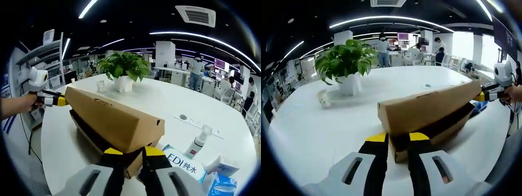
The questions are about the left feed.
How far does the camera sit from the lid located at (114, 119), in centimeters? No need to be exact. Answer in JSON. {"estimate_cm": 8}
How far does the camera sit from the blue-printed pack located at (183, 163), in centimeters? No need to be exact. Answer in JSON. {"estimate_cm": 12}
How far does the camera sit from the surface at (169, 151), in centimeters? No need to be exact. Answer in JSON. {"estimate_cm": 16}
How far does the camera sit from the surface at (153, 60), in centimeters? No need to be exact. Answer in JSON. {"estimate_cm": 534}
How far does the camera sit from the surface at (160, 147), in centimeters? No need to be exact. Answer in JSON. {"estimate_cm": 24}
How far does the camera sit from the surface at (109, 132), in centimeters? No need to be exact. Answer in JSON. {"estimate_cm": 8}
